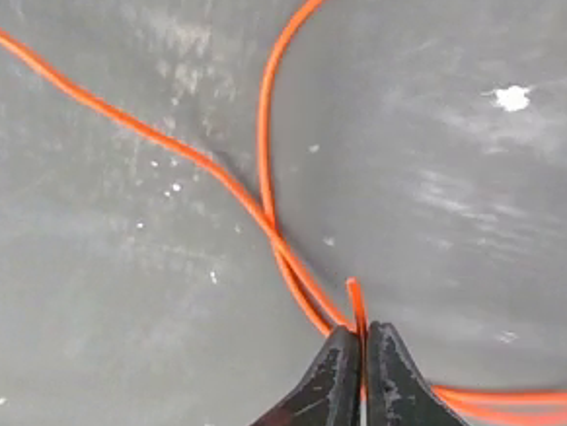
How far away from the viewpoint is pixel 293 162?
0.603 feet

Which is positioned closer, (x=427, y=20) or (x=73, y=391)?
(x=427, y=20)

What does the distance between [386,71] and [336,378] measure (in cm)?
8.8

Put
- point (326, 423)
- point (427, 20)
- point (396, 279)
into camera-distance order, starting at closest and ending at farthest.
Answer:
point (326, 423)
point (427, 20)
point (396, 279)

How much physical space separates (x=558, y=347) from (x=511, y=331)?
14 mm

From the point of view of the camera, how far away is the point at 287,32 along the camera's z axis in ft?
0.572

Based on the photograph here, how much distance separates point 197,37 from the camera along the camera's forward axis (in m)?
0.176

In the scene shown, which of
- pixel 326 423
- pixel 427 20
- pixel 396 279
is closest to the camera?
pixel 326 423

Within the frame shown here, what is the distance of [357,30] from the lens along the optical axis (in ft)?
0.568

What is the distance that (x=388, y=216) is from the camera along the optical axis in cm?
18.7

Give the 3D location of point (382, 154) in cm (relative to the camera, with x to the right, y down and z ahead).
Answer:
(2.4, -1.4, 18.2)

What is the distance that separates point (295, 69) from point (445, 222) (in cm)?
5.2

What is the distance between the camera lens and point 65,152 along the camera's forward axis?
0.187 metres

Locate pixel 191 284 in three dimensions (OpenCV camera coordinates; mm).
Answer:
(-22, 18, 196)

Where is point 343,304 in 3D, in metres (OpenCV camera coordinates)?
(0.016, 0.023, 0.195)

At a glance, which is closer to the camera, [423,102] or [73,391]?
[423,102]

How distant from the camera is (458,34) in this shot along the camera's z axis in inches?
6.76

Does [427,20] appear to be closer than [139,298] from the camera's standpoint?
Yes

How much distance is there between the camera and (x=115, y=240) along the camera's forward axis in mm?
193

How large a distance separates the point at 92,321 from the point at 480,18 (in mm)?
121

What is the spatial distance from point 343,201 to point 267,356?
1.85 inches

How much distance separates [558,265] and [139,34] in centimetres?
11.5

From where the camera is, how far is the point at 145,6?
17.5cm
